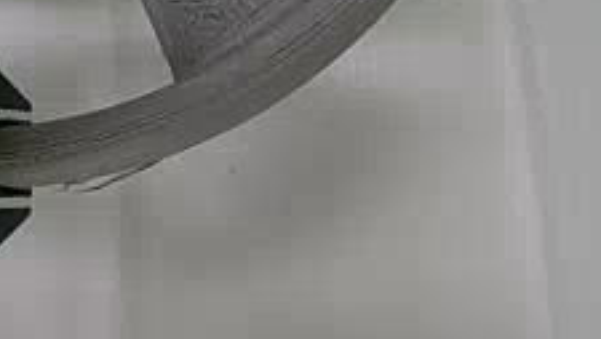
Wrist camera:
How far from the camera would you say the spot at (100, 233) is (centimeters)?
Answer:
30.3 centimeters
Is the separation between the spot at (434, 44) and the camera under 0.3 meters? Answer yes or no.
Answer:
No
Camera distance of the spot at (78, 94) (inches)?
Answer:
12.0 inches
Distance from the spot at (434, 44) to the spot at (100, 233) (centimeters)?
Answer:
25.4 centimeters
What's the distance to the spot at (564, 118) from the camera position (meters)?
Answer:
0.437 meters
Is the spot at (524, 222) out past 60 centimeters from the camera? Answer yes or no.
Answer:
No
